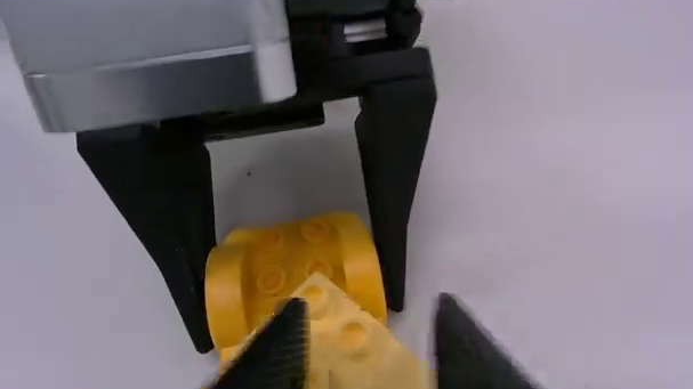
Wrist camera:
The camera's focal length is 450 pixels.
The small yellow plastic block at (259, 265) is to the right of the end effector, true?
No
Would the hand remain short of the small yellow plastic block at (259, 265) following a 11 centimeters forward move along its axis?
No
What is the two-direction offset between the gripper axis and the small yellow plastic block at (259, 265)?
Left: 3.7 centimeters / down: 2.7 centimeters
